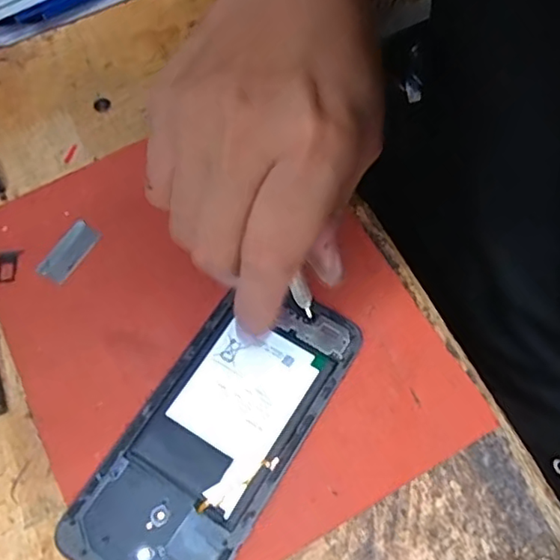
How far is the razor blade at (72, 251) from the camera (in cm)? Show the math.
Edges: (90, 226), (46, 278)
Physical span ≈ 3.9 cm
Span in pixels = √((90 - 46)² + (278 - 226)²) = 68 px
Focal length ≈ 590 px
Depth = focal length × physical span / span in pixels = 590 × 3.9 / 68 = 33.8 cm
